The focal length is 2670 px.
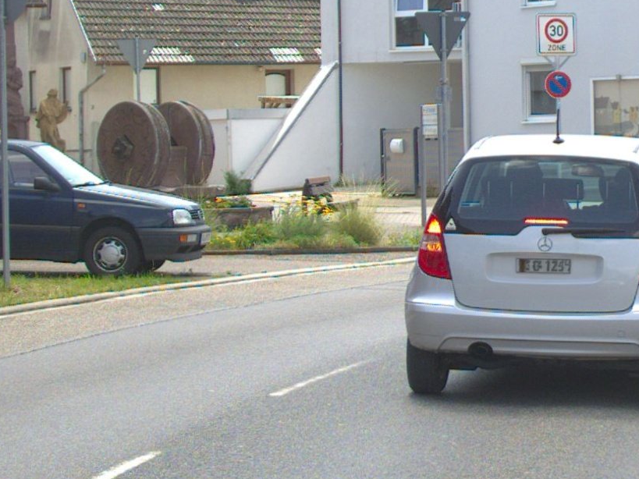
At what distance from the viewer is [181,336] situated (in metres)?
20.1

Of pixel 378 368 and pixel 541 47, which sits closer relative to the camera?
pixel 378 368

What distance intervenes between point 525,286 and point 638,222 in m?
0.78

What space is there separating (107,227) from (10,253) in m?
1.04

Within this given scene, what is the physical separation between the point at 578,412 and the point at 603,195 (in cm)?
125

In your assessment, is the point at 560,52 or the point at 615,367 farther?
the point at 560,52

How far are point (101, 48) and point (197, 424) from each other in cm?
6363

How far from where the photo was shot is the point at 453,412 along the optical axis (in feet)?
49.9

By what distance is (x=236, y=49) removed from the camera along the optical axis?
7758cm

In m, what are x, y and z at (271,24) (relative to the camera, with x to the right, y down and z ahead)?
(-1.44, -6.32, 79.16)

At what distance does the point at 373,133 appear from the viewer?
71072mm

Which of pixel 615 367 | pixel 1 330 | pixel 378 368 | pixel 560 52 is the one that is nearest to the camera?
pixel 615 367

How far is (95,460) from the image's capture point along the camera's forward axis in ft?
41.8

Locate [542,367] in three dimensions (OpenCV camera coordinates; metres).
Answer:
(1.31, 0.74, 15.61)

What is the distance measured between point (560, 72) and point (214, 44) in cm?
2204

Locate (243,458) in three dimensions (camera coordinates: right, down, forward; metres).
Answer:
(-0.37, 1.05, 12.93)

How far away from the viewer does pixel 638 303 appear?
1519 centimetres

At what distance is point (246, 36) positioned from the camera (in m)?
78.4

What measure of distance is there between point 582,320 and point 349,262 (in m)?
15.2

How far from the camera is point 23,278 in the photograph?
82.2 feet

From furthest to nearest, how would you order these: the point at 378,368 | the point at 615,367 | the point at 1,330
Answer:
the point at 1,330
the point at 378,368
the point at 615,367

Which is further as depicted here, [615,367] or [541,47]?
[541,47]

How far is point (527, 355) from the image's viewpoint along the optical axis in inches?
601
